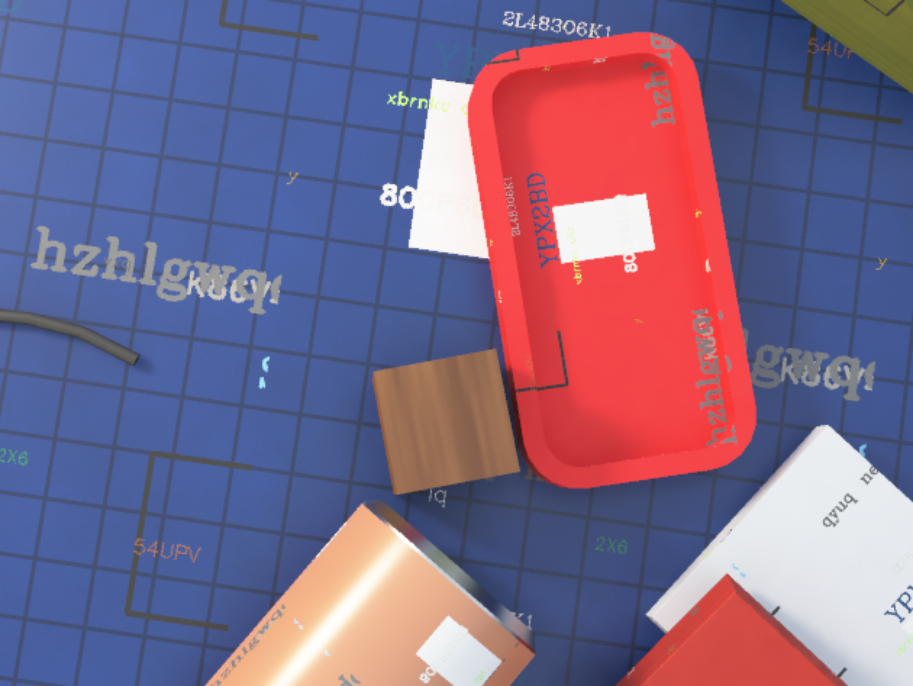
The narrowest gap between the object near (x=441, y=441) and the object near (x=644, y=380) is 0.6 centimeters.
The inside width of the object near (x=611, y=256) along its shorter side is 6.6 centimeters.
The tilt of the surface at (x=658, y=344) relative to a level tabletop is 0 degrees.
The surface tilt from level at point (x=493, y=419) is 0 degrees.
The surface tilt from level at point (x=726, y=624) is 12 degrees.
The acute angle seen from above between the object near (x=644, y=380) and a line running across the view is 81 degrees.
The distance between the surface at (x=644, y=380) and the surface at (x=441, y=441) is 8.3 centimeters.
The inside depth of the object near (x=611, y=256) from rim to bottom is 0.9 centimeters.
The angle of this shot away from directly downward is 7 degrees.
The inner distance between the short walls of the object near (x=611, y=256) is 14.0 centimeters.
